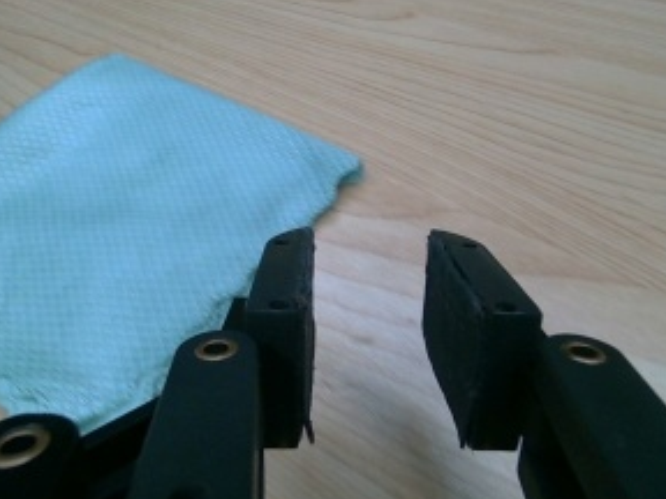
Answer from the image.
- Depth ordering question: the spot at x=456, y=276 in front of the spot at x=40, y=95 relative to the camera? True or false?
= True
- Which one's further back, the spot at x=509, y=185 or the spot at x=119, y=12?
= spot at x=119, y=12
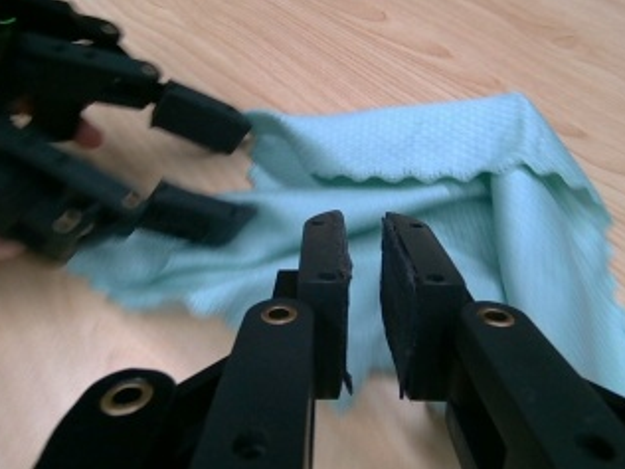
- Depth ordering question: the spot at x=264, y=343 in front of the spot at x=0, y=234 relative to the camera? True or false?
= True
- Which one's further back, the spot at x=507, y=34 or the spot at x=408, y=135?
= spot at x=507, y=34
